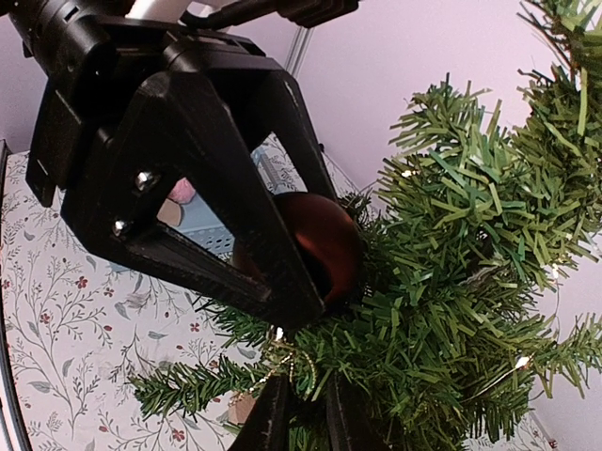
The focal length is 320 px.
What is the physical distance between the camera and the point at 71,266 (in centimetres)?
38.2

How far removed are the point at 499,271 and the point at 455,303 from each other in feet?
0.066

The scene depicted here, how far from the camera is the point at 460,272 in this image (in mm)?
103

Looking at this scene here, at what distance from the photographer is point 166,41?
7.6cm

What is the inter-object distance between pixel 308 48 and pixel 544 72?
572mm

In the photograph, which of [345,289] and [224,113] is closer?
[224,113]

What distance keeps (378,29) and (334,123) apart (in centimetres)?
25.4

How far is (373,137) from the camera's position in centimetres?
66.9

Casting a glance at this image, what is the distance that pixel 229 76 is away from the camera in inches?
3.64

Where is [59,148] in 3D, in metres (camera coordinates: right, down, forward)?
(-0.065, -0.020, 0.067)

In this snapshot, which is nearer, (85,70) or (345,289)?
(85,70)

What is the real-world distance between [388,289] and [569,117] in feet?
0.293

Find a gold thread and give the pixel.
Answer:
(290, 362)

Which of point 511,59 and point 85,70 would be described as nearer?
point 85,70

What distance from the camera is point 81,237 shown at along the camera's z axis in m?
0.084

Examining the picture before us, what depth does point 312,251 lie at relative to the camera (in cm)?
9.8

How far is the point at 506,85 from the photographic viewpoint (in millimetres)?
416

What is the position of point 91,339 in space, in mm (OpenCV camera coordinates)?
(-271, 149, 332)
